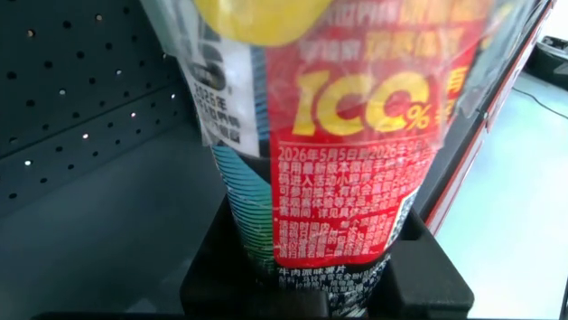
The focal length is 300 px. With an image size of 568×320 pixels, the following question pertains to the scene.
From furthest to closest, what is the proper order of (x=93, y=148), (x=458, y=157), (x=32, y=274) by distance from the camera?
(x=458, y=157) → (x=93, y=148) → (x=32, y=274)

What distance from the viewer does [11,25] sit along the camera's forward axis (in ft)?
0.685

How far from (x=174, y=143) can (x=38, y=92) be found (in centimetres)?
13.8

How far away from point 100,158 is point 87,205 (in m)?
0.055

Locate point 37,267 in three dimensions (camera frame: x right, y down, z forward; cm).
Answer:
(-20.1, 8.8, 23.9)

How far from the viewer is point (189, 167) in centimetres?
33.2

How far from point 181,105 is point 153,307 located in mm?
230

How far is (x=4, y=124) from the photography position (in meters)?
0.233

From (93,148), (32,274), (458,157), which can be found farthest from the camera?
(458,157)

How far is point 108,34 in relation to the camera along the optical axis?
261mm

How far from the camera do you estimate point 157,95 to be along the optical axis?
332 mm

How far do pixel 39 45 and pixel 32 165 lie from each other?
0.107 metres

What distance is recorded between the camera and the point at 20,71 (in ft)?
0.738

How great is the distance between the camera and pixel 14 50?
216 millimetres

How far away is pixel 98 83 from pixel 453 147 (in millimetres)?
431

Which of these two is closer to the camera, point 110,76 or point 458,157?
point 110,76

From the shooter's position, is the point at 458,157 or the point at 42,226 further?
the point at 458,157

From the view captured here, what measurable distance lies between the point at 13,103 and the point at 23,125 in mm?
20

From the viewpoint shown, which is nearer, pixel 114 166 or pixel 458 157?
pixel 114 166

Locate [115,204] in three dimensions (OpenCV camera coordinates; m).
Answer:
(-0.164, 0.044, 0.288)

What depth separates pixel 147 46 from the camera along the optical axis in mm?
294

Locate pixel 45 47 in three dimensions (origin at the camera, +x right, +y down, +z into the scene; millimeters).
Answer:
(-185, -87, 230)

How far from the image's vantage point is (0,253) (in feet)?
0.797
